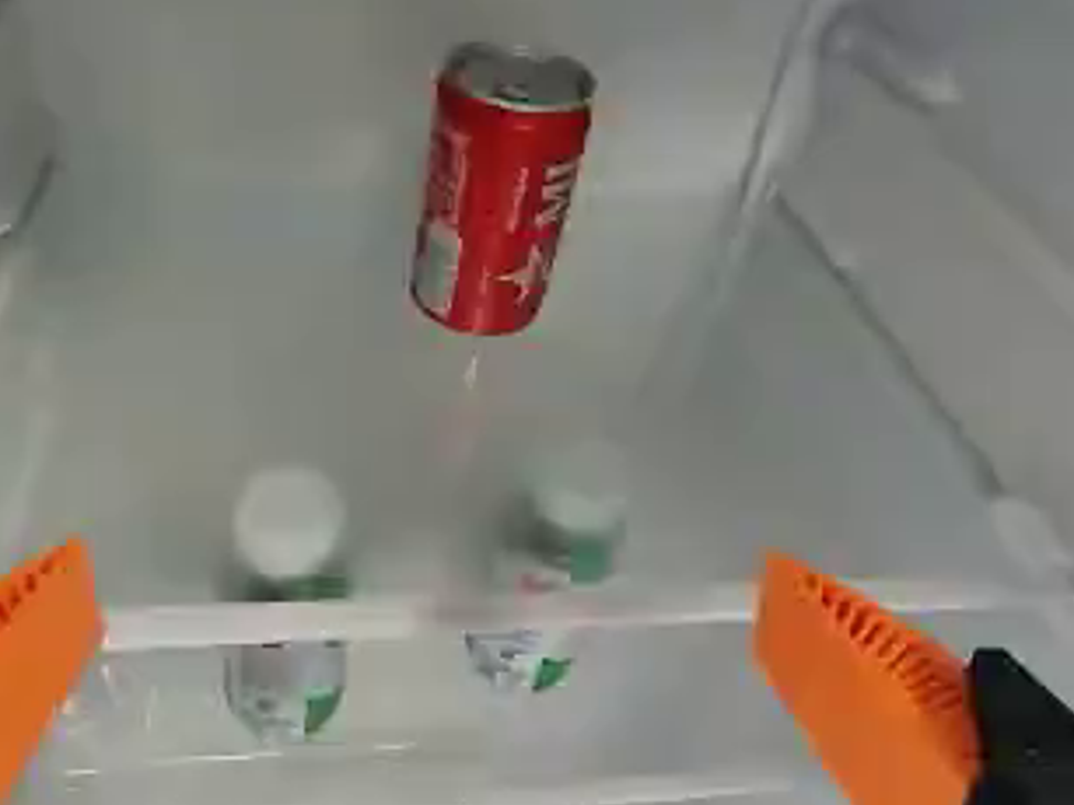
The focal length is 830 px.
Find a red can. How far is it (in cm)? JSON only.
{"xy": [509, 103], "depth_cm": 28.9}
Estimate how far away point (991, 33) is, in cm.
32.7
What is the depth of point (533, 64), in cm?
31.7
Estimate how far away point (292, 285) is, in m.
0.47
